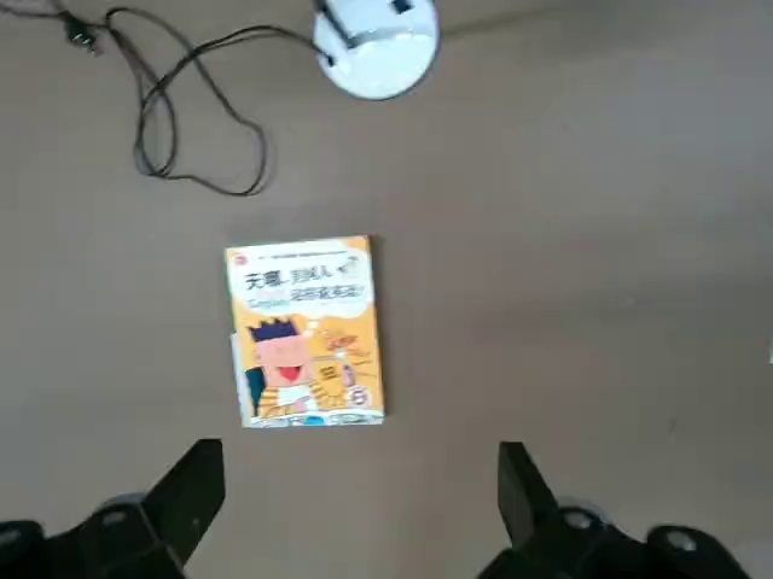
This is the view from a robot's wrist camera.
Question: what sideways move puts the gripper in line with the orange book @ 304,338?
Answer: 10 centimeters left.

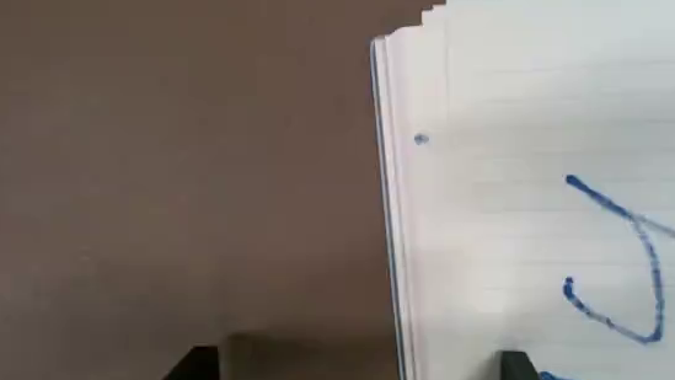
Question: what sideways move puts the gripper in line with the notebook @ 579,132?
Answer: 6 centimeters right.

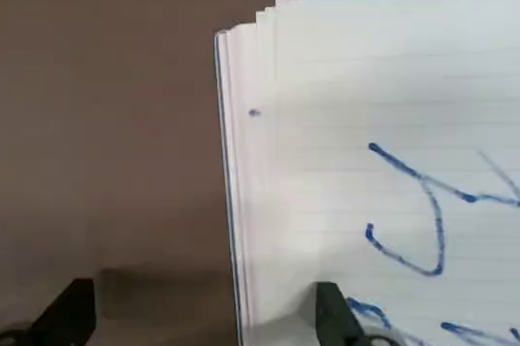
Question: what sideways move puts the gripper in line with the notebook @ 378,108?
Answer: 6 centimeters right.

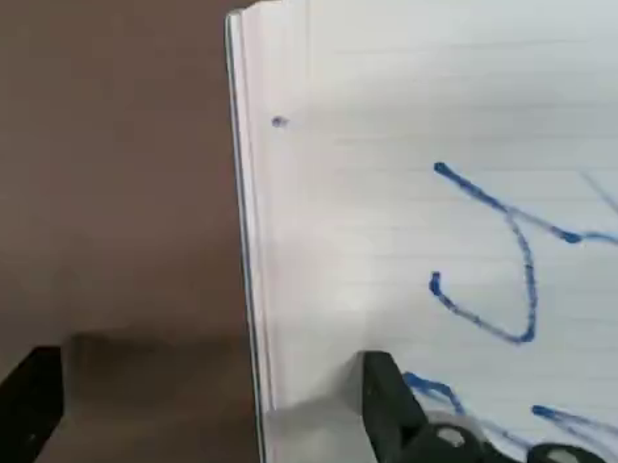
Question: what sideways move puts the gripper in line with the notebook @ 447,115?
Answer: 6 centimeters right.

